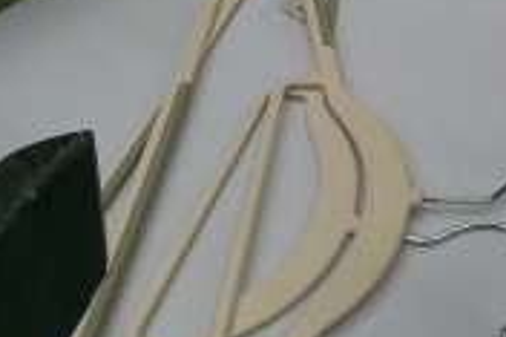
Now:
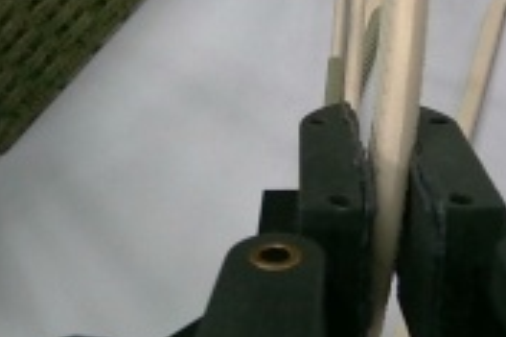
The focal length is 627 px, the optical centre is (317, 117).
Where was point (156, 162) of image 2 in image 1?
out of view
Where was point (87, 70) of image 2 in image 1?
out of view
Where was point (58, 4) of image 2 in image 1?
out of view
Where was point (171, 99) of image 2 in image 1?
out of view
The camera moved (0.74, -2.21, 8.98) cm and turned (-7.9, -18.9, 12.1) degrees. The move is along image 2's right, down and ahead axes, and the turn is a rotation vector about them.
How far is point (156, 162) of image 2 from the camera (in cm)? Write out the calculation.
In image 1: out of view, so can't triangulate
Depth ~ 27.6 cm
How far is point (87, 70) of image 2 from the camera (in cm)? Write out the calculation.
In image 1: out of view, so can't triangulate
Depth ~ 36.0 cm
